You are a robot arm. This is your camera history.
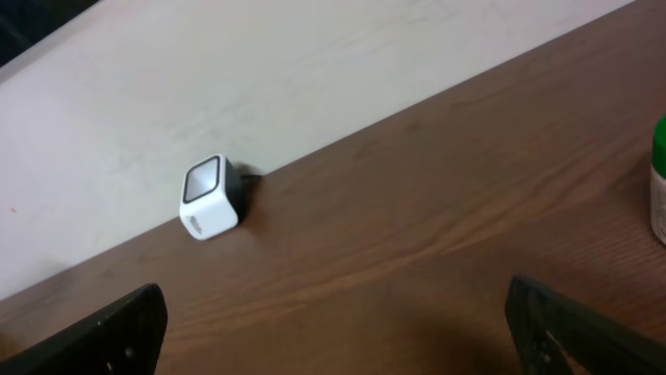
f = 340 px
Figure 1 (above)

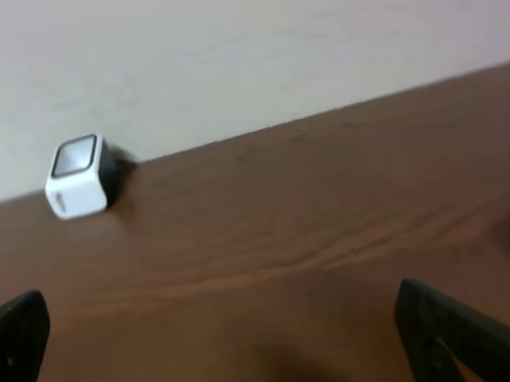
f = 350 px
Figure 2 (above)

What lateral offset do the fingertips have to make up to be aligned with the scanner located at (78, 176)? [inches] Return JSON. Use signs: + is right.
{"right_in": -7.9}
